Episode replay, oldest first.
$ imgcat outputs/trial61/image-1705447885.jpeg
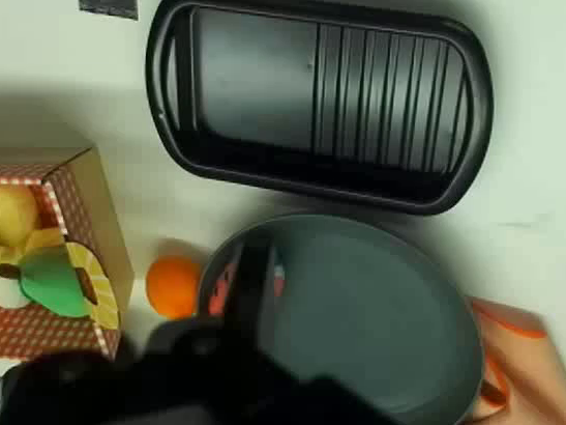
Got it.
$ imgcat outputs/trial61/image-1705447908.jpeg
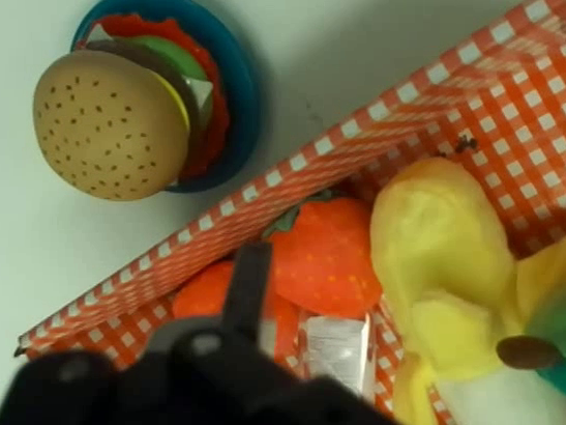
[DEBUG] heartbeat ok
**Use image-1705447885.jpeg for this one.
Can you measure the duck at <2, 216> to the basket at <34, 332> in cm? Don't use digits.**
twelve centimetres

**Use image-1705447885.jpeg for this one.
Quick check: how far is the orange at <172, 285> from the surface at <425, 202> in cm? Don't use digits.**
twenty-four centimetres

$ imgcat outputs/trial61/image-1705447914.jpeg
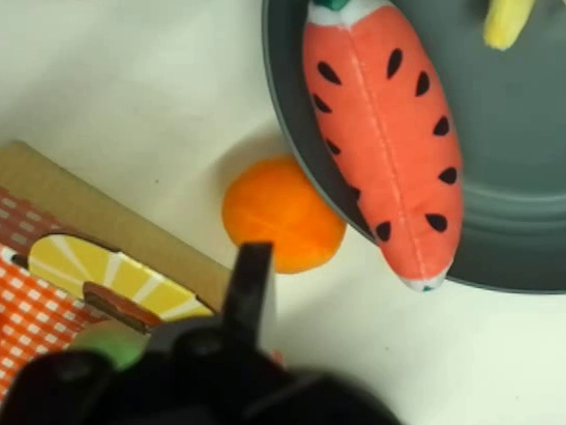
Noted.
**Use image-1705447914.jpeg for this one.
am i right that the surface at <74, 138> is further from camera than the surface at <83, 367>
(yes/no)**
yes

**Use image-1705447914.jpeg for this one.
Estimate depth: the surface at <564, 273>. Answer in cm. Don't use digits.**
thirty-five centimetres

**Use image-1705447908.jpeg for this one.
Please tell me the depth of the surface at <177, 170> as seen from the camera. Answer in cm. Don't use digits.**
thirty-two centimetres

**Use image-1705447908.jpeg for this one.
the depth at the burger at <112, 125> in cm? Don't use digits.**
thirty centimetres

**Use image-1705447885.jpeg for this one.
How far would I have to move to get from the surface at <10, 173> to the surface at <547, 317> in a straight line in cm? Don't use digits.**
forty-four centimetres

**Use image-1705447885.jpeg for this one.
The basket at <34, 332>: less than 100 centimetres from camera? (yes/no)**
yes

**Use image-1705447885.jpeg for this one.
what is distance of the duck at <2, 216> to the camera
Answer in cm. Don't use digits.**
sixty-six centimetres

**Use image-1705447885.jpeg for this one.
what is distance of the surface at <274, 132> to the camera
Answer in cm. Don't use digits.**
sixty centimetres

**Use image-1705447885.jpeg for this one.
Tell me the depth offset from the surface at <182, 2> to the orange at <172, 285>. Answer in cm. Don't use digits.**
twelve centimetres

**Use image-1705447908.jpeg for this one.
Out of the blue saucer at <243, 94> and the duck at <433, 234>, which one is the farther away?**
the blue saucer

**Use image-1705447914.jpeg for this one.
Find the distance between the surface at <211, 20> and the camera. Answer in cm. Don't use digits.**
thirty-three centimetres

